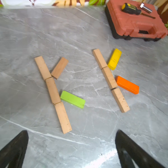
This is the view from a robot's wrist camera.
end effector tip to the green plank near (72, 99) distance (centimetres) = 19
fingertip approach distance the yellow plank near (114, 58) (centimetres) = 31
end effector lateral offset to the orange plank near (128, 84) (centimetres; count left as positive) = -21
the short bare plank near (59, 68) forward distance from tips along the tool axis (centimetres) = 23
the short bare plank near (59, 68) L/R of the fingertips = left
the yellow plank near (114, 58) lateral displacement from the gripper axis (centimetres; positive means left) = -17
